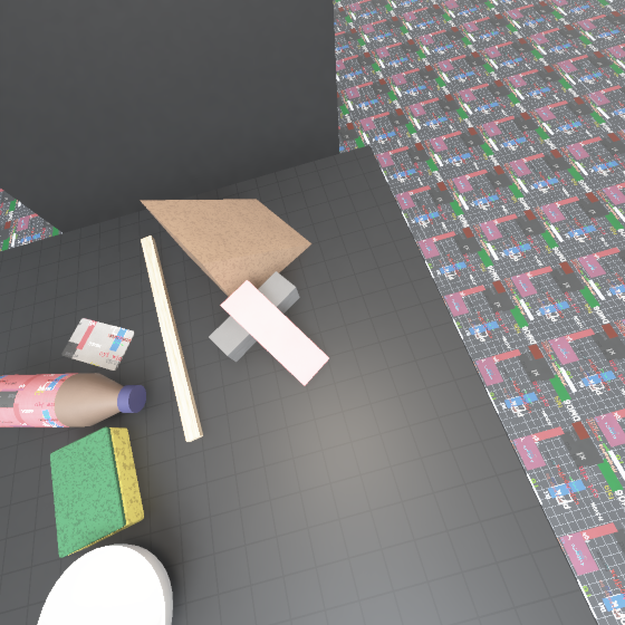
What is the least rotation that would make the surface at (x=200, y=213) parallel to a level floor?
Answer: Approximately 40 degrees
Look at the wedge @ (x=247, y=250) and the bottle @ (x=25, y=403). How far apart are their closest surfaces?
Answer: Approximately 13.9 centimetres
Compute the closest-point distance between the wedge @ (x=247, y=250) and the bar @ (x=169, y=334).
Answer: Approximately 4.1 centimetres
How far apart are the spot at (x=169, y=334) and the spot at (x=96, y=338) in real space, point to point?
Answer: Approximately 10.6 centimetres
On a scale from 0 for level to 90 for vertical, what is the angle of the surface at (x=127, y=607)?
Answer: Approximately 0 degrees
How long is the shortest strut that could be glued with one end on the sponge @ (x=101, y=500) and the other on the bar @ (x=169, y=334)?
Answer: Approximately 6.4 centimetres
